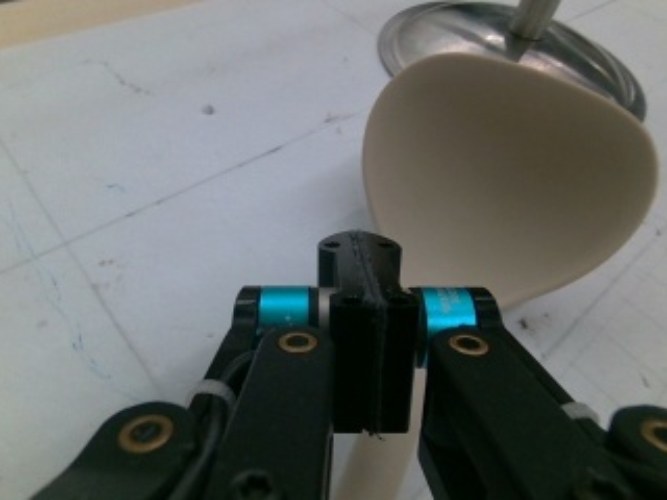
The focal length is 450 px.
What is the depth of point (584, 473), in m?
0.047
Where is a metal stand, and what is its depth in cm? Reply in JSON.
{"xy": [513, 34], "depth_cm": 24.2}
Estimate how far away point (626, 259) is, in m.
0.174
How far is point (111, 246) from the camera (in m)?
0.152
